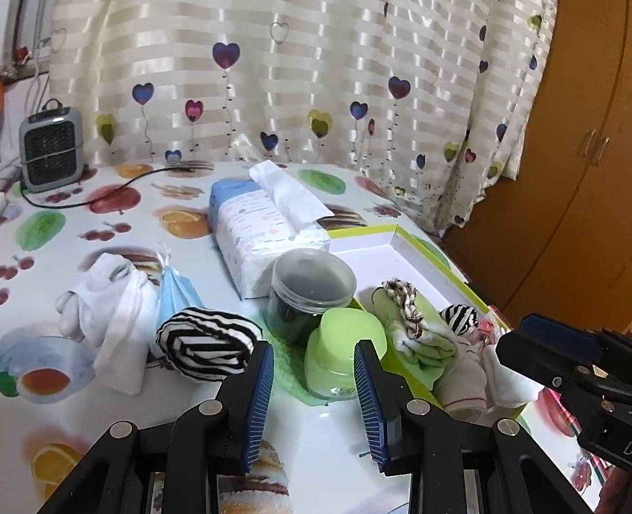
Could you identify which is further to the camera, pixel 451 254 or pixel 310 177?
pixel 451 254

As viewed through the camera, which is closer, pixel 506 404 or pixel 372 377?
pixel 372 377

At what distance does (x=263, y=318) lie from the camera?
10.71 inches

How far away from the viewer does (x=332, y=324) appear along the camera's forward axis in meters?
0.20

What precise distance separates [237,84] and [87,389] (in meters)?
0.65

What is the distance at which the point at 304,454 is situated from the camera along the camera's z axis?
18.0cm

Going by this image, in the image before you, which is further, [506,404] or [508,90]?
[508,90]

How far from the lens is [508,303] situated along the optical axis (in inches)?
36.61

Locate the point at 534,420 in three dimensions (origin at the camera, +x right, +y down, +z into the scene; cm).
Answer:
(23.2, 16.9, 22.4)

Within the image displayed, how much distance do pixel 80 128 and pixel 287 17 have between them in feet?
1.50

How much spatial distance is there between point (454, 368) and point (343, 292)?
0.360ft

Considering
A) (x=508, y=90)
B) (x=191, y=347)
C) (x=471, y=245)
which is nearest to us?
(x=191, y=347)

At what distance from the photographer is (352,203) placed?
0.51m

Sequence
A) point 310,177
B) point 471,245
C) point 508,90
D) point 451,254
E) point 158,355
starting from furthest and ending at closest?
point 451,254
point 471,245
point 508,90
point 310,177
point 158,355

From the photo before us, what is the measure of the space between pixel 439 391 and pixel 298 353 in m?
0.12

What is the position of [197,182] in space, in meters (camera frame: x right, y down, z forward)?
(-0.193, -0.123, 0.459)

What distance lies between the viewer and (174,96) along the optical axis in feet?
1.69

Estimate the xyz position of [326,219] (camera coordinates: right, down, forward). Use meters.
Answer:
(0.015, -0.056, 0.448)

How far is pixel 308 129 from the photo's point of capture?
71.7 centimetres

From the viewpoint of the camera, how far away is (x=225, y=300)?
278 millimetres

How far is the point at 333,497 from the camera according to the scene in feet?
0.51

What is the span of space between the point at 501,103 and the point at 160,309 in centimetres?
102.7

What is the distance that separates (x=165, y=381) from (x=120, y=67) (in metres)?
0.59
